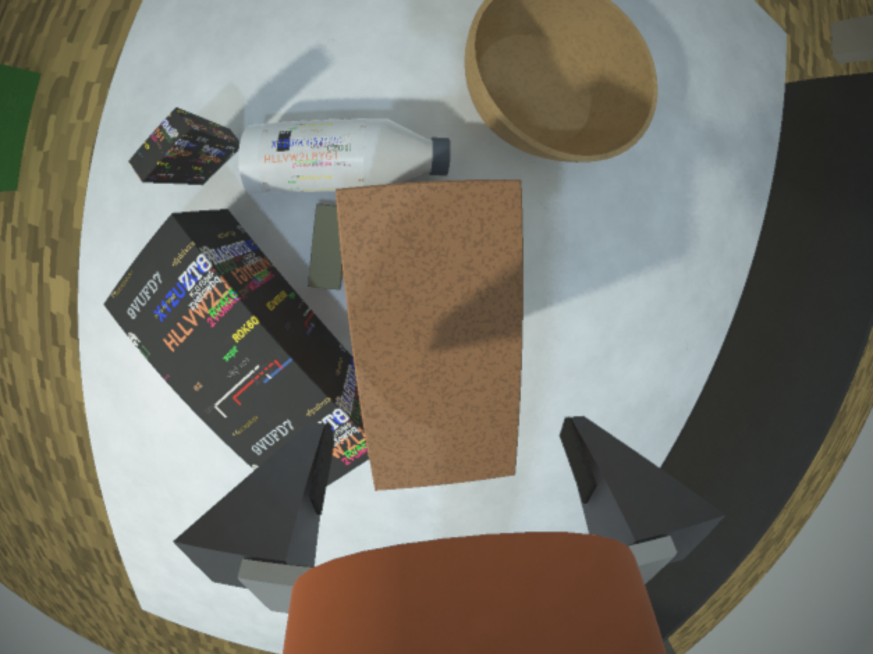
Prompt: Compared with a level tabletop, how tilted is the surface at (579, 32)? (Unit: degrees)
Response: 75°

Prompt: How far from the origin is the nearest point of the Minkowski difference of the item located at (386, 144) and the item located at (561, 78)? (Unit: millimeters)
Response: 30 mm

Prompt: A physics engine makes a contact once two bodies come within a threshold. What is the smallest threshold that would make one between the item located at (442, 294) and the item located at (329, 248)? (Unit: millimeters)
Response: 15 mm

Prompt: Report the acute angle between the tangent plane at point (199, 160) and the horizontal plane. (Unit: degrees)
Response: 90°

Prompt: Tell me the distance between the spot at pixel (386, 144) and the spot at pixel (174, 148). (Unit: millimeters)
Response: 144 mm

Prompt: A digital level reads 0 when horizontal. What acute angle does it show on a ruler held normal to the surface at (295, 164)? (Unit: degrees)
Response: 70°

